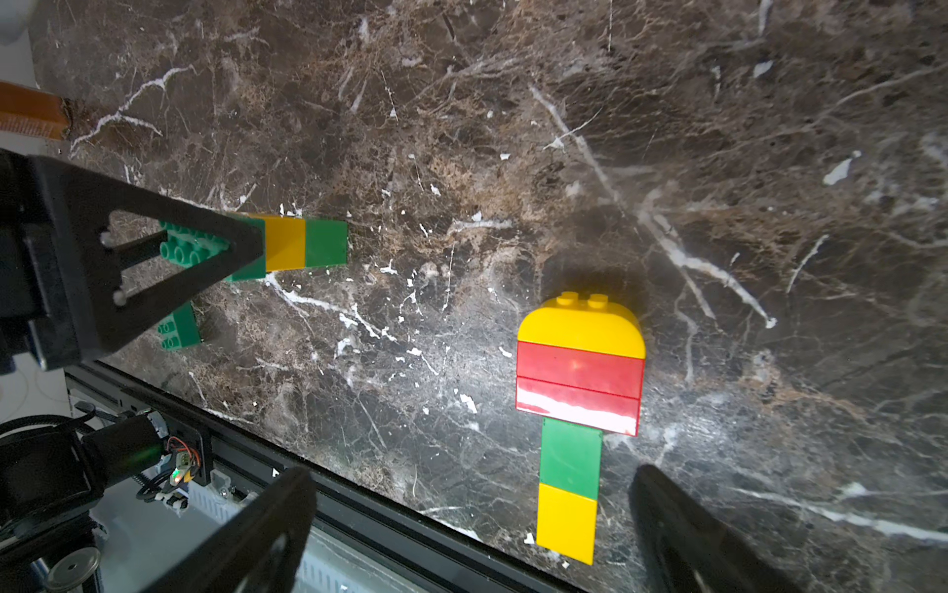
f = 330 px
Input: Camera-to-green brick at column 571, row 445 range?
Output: 18.1 centimeters.
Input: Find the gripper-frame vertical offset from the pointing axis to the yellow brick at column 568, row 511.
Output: Down: 9.7 centimeters.
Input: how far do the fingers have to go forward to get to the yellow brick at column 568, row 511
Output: 5.4 centimeters.
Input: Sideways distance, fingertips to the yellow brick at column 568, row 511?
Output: Right: 5.3 centimeters.
